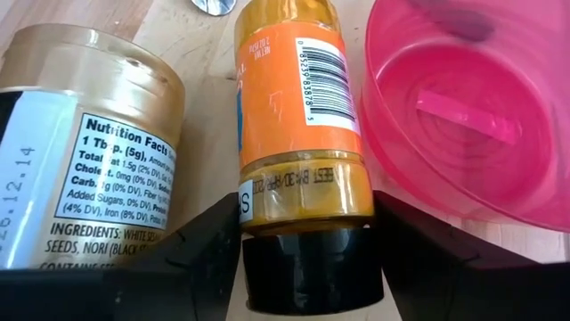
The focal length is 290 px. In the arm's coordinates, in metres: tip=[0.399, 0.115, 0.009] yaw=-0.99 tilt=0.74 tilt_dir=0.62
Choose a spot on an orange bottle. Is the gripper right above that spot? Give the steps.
Orange bottle: pixel (294, 134)
Spot straight below the gripper: (311, 208)
Error right in the image ≈ -0.007 m
Error up in the image ≈ 0.017 m
Image right, in the arm's axes = (cos(yaw), sin(yaw)) = (cos(-0.99), sin(-0.99)) = (0.549, -0.836)
Image up, in the arm's axes = (-sin(yaw), cos(yaw)) = (0.836, 0.549)
Move = error right × image right + error up × image up = -0.007 × (0.549, -0.836) + 0.017 × (0.836, 0.549) = (0.010, 0.015) m
Target = tip + move = (0.399, 0.115) + (0.010, 0.015) = (0.409, 0.130) m
Length of the move = √(0.010² + 0.015²) = 0.018 m
Lined up (within 0.02 m)? 0.018 < 0.02, so yes
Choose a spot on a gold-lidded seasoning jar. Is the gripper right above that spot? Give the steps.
Gold-lidded seasoning jar: pixel (85, 142)
Spot straight below the gripper: (311, 208)
Error right in the image ≈ -0.064 m
Error up in the image ≈ 0.011 m
Image right, in the arm's axes = (cos(yaw), sin(yaw)) = (cos(-0.99), sin(-0.99)) = (0.549, -0.836)
Image up, in the arm's axes = (-sin(yaw), cos(yaw)) = (0.836, 0.549)
Move = error right × image right + error up × image up = -0.064 × (0.549, -0.836) + 0.011 × (0.836, 0.549) = (-0.026, 0.060) m
Target = tip + move = (0.399, 0.115) + (-0.026, 0.060) = (0.373, 0.175) m
Length of the move = √((-0.026)² + 0.060²) = 0.065 m
Lined up (within 0.02 m)? 0.065 ≥ 0.02, so no
